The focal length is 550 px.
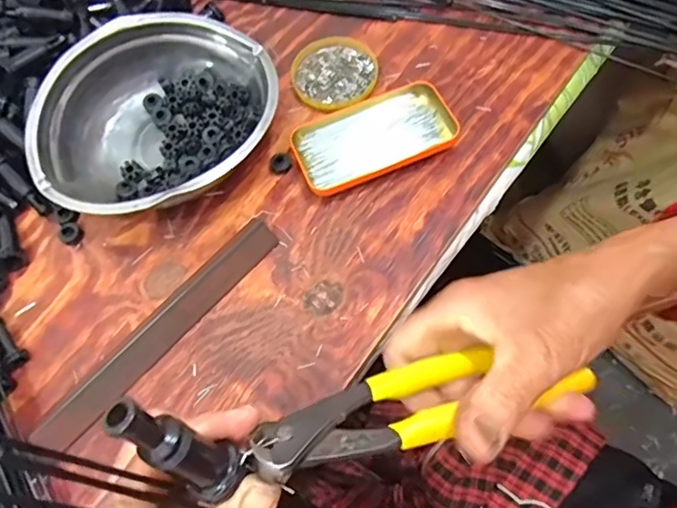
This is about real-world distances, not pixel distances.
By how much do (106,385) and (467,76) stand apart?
17.00 inches

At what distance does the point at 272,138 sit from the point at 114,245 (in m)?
0.18

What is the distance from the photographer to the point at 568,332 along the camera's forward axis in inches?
9.58

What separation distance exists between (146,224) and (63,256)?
0.08 meters

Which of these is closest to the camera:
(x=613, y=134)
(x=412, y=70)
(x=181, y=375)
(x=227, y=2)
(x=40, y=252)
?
(x=181, y=375)

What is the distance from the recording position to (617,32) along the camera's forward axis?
55.2 centimetres

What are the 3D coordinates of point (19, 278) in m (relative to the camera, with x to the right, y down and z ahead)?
(-0.283, 0.021, 0.487)

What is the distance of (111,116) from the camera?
0.54 metres

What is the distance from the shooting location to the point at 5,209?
504mm

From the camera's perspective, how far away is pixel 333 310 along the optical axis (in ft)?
1.47

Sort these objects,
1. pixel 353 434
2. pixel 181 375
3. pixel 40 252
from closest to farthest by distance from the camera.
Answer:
pixel 353 434 < pixel 181 375 < pixel 40 252

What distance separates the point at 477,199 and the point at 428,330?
238 mm

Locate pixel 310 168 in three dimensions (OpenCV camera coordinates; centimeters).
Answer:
(-2.5, -7.8, 50.3)

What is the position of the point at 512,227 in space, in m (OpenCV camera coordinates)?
(0.380, -0.059, 1.196)

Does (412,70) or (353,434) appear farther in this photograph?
(412,70)

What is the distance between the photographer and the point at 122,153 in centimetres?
52.6

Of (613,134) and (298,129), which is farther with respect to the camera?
(613,134)

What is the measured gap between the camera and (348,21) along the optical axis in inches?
23.02

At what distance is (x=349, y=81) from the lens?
0.54 m

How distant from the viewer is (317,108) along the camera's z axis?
531 millimetres

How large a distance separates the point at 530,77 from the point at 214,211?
333mm

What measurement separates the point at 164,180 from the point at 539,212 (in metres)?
0.84

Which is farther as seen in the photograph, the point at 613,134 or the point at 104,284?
the point at 613,134
